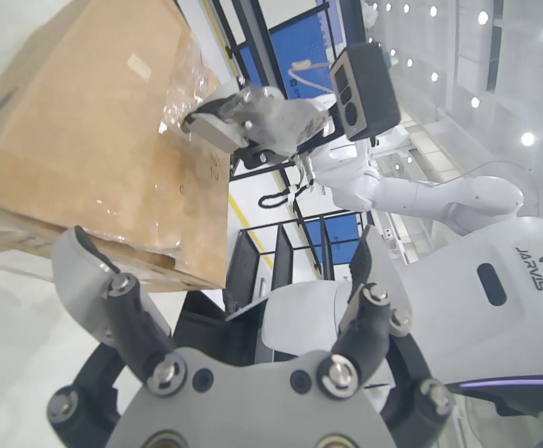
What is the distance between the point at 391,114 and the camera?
0.173 m

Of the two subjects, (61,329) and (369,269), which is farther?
(61,329)

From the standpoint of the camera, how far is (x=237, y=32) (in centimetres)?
243.0

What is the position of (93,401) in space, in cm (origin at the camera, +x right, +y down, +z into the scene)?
(-5.5, 5.6, 6.4)

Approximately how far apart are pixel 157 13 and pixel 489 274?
553 millimetres

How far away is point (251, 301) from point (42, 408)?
1.722 m

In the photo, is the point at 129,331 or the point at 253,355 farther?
the point at 253,355

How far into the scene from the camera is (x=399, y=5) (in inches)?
156.72

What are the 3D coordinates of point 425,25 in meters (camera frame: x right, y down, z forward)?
(2.761, -3.526, 3.899)

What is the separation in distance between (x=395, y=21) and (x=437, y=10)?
0.780 m

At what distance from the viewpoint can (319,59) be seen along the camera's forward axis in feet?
8.195

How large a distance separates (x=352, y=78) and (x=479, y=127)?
5.344m

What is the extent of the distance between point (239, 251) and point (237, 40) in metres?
2.414

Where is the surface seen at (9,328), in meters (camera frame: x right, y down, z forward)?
(-0.251, 0.101, 0.183)

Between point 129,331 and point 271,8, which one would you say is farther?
point 271,8

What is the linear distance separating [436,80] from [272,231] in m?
4.410

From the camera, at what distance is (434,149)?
14.816 ft

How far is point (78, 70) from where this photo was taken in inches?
5.29

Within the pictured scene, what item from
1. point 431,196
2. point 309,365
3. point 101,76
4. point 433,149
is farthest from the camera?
point 433,149

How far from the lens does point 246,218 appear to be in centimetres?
227.3

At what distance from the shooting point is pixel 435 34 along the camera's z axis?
3.822m

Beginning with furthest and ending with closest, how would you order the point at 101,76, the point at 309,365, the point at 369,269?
1. the point at 101,76
2. the point at 369,269
3. the point at 309,365

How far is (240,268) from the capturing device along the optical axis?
1.829 meters
